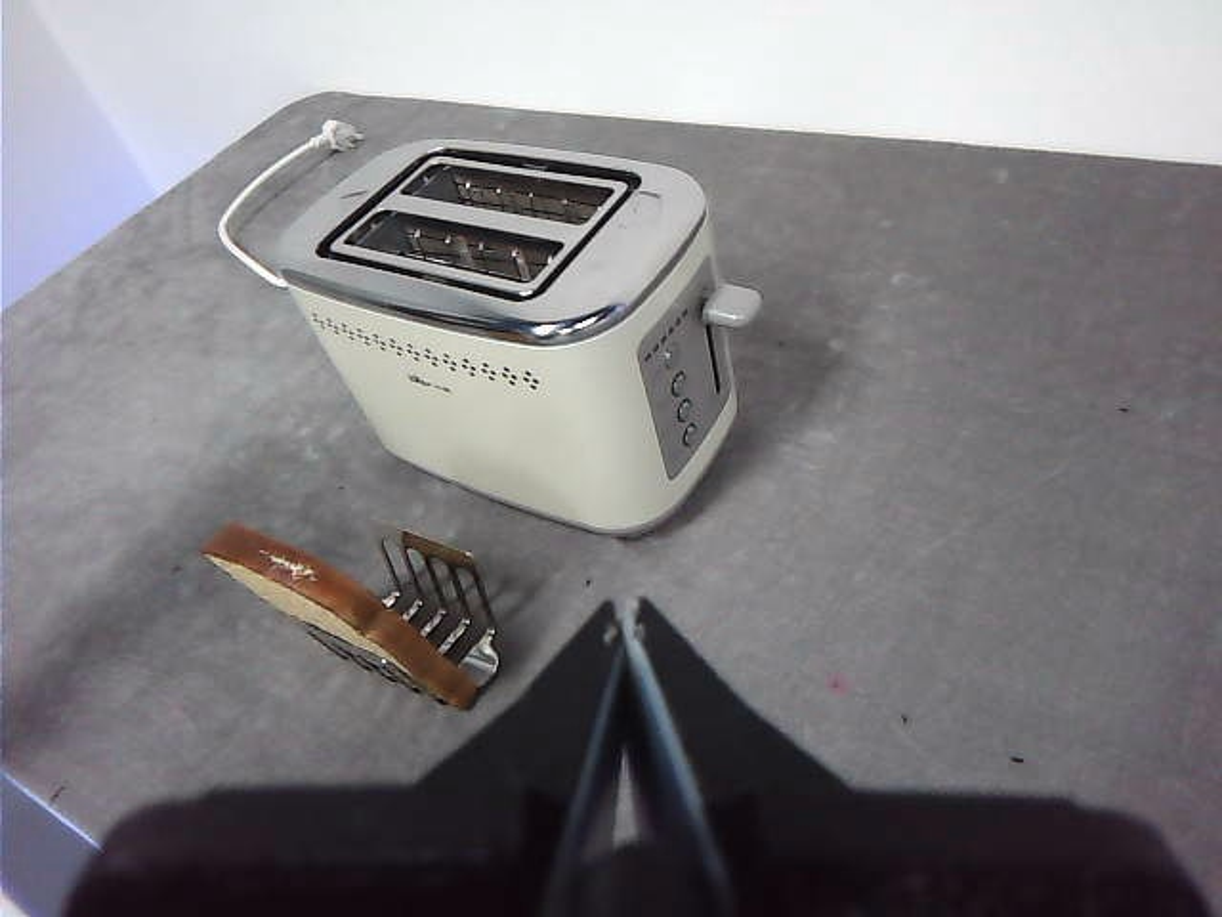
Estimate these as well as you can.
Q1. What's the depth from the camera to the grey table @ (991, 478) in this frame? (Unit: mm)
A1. It's roughly 513 mm from the lens.

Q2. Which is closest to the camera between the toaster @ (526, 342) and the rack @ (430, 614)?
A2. The toaster, it seems.

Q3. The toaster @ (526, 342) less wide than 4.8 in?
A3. No

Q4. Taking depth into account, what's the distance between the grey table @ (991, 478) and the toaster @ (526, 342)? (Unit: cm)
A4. Close to 29.1 cm.

